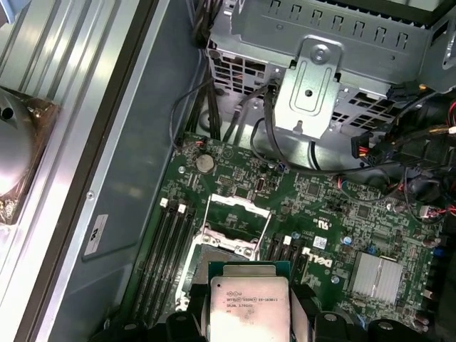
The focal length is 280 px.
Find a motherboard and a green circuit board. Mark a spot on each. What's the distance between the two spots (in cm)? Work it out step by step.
Motherboard: at (229, 206), depth ≈ 31.3 cm
Green circuit board: at (311, 210), depth ≈ 30.8 cm
Offset in the image plane ≈ 9.0 cm
Depth offset = 31.3 - 30.8 = 0.5 cm
Distance = √(offset in the image plane² + depth offset²) = √(9.0² + 0.5²) = 9.0 cm
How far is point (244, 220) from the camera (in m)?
0.31
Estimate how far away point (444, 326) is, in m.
0.27
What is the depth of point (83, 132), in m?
0.35
